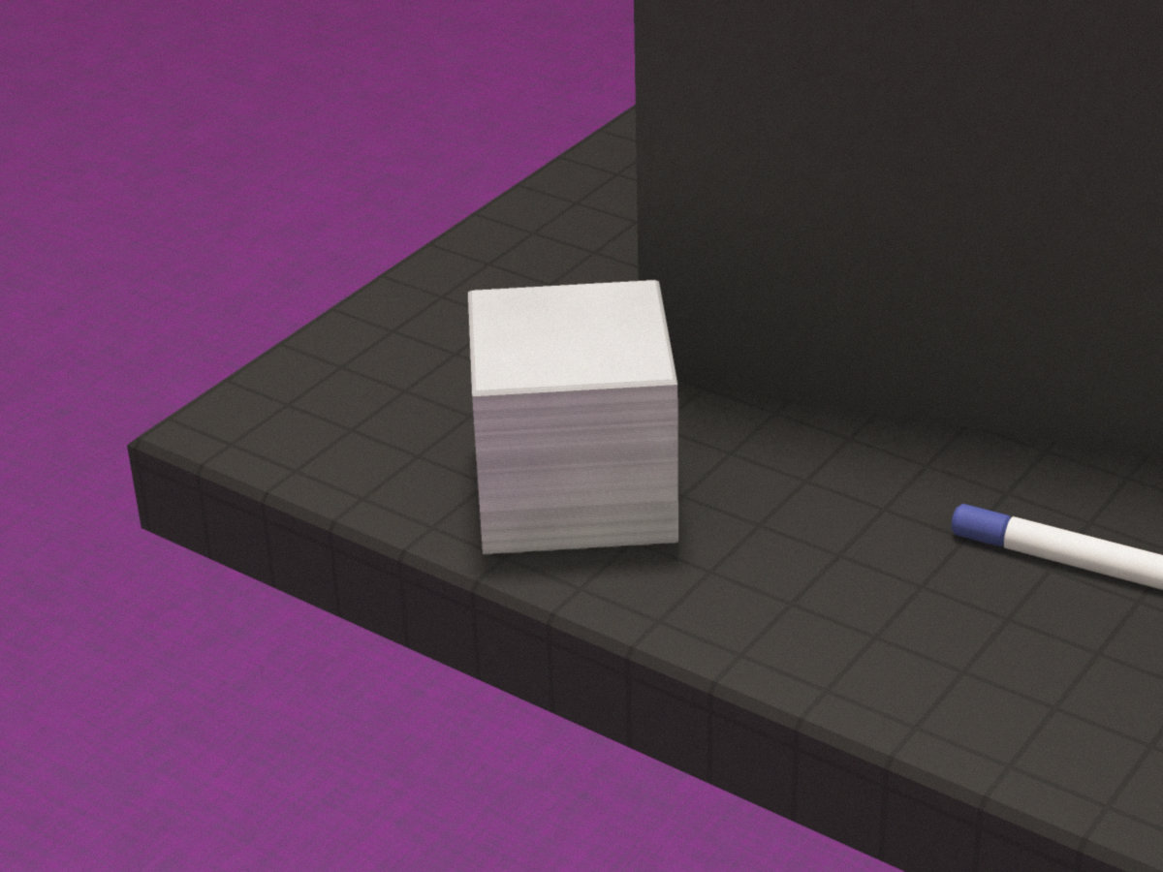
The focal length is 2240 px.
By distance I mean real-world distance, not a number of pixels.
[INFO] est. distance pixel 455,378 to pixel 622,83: 187cm.
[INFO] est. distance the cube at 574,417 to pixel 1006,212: 11cm.
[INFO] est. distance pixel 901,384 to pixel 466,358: 12cm.
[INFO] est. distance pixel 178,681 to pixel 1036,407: 115cm.
